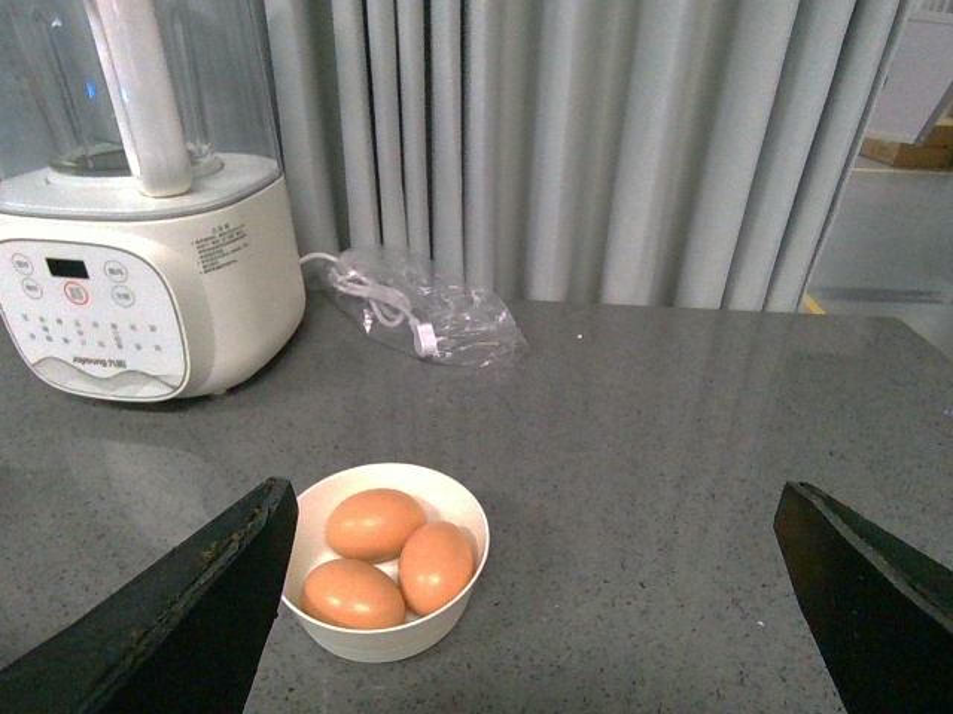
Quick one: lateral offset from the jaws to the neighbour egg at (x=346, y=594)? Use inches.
2.9 inches left
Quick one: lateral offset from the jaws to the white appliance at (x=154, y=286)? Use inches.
9.5 inches left
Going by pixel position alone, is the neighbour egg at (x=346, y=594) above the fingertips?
no
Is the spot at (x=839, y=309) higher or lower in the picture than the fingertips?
higher
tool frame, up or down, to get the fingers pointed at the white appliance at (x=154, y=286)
down
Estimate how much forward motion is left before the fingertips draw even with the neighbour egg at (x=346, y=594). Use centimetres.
12.3 centimetres
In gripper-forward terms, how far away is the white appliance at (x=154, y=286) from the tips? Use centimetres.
31.7 centimetres
